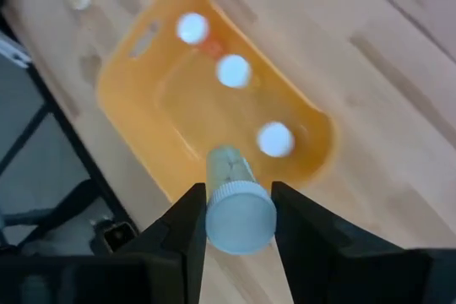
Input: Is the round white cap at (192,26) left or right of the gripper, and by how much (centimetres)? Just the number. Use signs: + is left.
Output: 3.4
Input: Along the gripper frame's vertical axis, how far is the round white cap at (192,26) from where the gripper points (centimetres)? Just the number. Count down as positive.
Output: -7.2
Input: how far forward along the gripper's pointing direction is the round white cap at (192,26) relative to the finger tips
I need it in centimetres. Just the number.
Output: 16.9
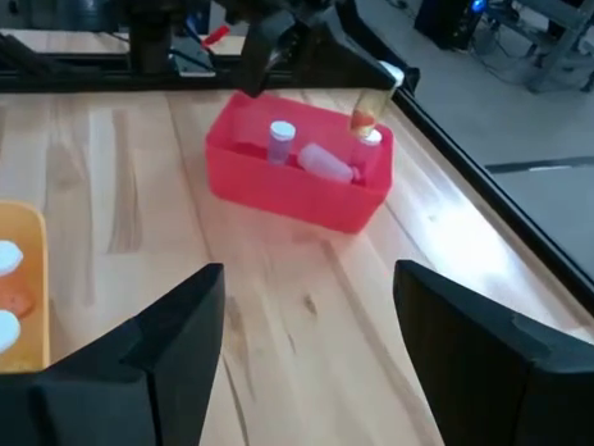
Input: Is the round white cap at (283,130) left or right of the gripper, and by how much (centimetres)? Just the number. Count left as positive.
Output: 0.8
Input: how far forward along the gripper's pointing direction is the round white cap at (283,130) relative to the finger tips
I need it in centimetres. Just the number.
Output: 34.4
